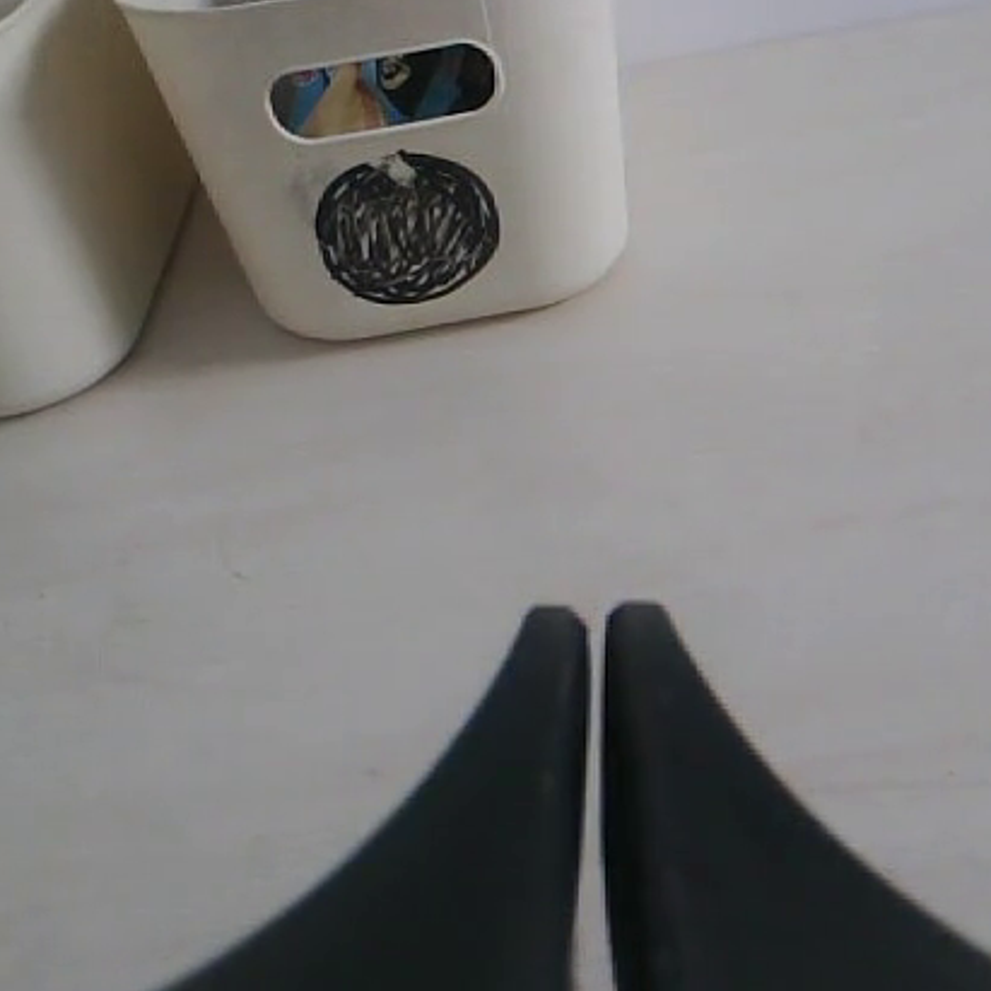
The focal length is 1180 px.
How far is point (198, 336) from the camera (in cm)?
50.4
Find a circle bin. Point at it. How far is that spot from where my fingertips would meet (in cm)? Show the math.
Where the fingertips would meet: at (602, 683), depth ~ 12.0 cm
Circle bin: at (524, 172), depth ~ 44.1 cm
Forward = object depth - fingertip depth = 44.1 - 12.0 = 32.1 cm
Right of the fingertips ~ -3.0 cm
Down from the fingertips ~ -10.4 cm
Straight-line distance = sqrt(forward**2 + right**2 + down**2) = sqrt(32.1**2 + (-3.0)**2 + (-10.4)**2) = 33.9 cm
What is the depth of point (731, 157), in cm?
56.4
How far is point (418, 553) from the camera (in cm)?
38.2
